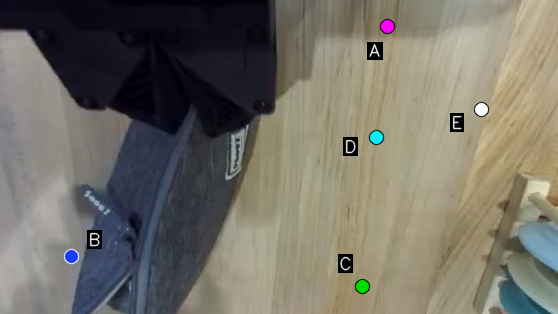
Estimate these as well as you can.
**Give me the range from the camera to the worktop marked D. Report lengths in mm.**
About 259 mm from the camera.

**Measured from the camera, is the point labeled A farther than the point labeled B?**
No

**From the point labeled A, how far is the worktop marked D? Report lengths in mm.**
The distance is about 77 mm.

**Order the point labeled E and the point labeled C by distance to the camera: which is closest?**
Closer: the point labeled E

